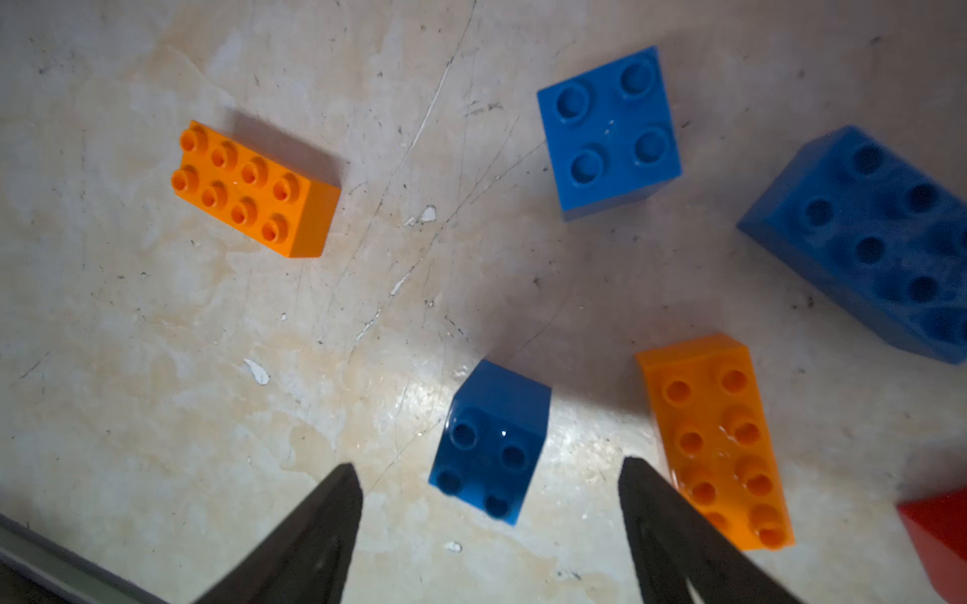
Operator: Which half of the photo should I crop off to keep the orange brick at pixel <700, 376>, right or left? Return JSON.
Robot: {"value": "left"}
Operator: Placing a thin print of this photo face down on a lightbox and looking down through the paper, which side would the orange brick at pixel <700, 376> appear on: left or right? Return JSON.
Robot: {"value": "left"}
